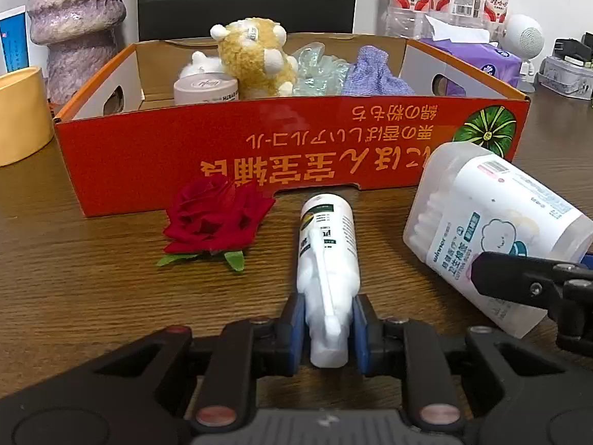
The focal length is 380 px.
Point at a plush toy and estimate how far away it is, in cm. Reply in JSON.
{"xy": [249, 45], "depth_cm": 27.4}
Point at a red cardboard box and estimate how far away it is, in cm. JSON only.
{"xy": [129, 147], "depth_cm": 19.8}
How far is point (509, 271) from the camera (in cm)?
13.9
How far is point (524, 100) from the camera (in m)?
0.253
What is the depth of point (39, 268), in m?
0.178
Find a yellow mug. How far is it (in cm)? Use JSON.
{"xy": [7, 117], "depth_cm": 25.6}
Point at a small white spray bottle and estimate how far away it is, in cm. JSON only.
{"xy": [328, 281], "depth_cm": 14.6}
